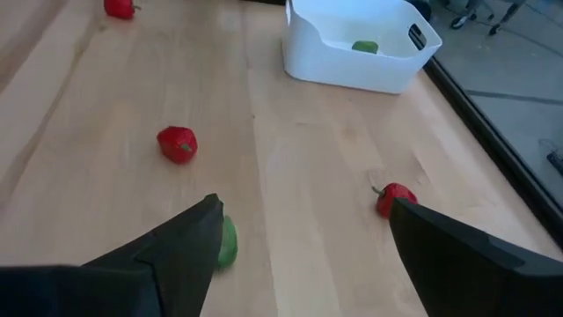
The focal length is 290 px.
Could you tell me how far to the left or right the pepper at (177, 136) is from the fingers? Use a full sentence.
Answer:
The lateral shift required before the jaws line up with the pepper at (177, 136) is 10.2 centimetres to the left.
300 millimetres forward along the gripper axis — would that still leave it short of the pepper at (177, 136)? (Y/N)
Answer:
N
